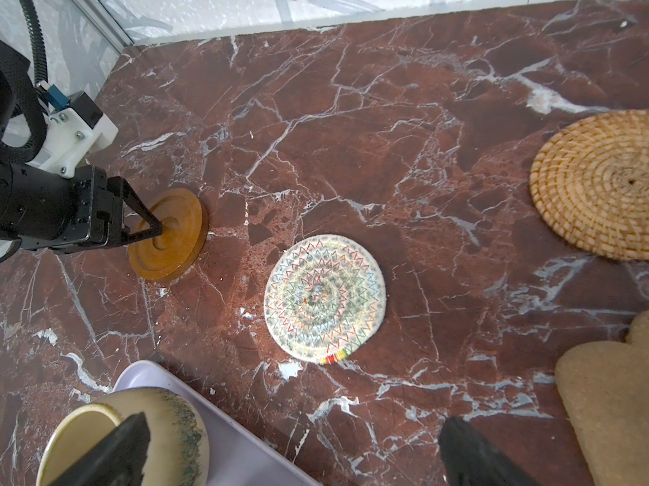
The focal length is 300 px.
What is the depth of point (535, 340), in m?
0.193
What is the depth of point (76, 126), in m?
0.278
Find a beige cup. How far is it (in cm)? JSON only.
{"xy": [177, 451], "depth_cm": 19.7}
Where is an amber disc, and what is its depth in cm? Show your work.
Position in the image: (162, 256)
Endpoints: (147, 279), (194, 195)
Size in the image = √((194 - 147)² + (279 - 195)²) = 96 px
True size ≈ 10.5 cm
Depth = focal length × true size / size in the image = 300 × 10.5 / 96 = 32.8 cm
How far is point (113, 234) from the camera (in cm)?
27.9
